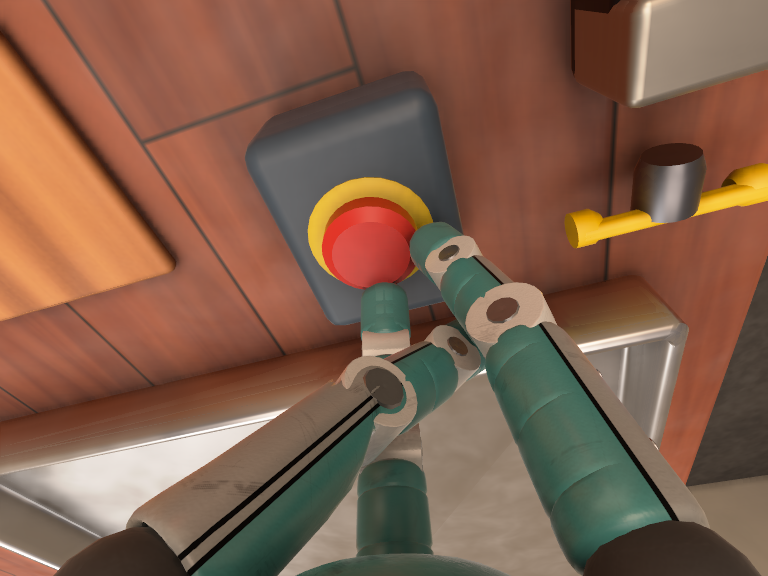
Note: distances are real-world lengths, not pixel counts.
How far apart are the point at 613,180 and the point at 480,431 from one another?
195mm

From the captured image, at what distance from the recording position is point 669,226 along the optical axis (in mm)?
203

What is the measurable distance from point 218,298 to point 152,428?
3.60 inches

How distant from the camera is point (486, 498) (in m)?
0.36

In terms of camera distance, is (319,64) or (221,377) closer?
(319,64)

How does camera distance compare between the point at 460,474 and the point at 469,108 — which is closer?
the point at 469,108

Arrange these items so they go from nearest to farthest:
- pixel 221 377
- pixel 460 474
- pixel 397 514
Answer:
pixel 397 514 → pixel 221 377 → pixel 460 474

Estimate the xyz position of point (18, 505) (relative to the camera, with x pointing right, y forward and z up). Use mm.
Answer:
(-317, 340, -189)

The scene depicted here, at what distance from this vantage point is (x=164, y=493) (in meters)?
0.05

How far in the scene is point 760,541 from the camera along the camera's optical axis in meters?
1.86

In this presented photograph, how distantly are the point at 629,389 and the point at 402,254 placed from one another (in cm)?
20.8

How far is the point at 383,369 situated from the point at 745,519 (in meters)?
2.81

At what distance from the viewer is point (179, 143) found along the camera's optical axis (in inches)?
6.78

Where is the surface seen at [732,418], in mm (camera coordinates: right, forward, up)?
(1528, 1719, -572)

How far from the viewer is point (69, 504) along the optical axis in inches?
13.91

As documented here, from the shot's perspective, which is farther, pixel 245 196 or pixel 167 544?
pixel 245 196

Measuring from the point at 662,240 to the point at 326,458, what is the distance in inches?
8.63

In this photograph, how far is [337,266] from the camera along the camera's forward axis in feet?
0.47

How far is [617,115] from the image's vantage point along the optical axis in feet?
0.55

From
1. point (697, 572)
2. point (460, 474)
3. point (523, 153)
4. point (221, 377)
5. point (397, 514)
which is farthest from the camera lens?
point (460, 474)

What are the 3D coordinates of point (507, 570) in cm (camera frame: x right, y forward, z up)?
(15.2, 48.3, -34.8)

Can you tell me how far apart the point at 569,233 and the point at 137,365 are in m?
0.27

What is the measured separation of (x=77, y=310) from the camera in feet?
0.75
